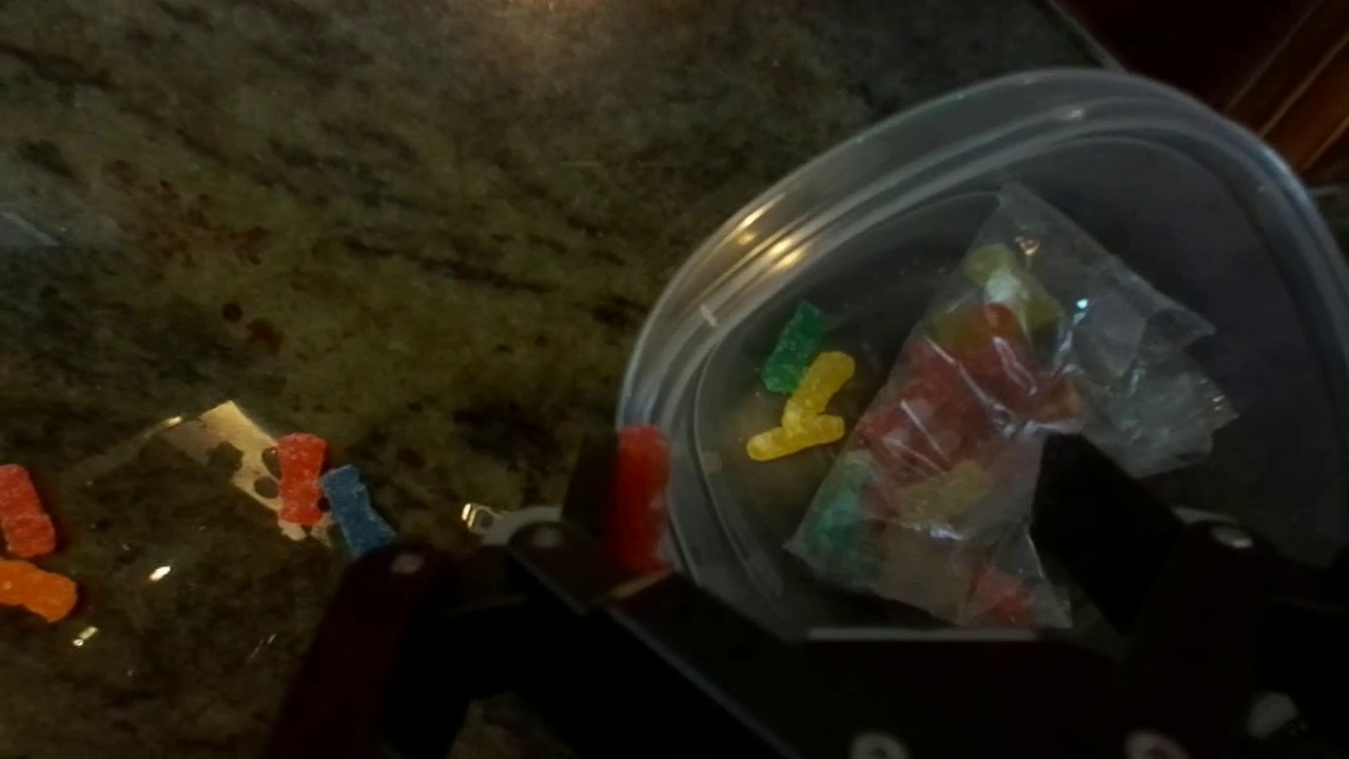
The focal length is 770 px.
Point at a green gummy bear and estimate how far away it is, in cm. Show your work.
Position in the image: (795, 347)
Opposite edges: (766, 390), (821, 310)
Apparent size = sqrt((821 - 766)^2 + (390 - 310)^2) = 97 px
Real size ≈ 2.9 cm
Distance = focal length * real size / apparent size = 770 * 2.9 / 97 = 23.0 cm
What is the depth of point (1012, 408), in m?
0.200
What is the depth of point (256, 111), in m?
0.218
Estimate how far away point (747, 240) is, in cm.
15.0
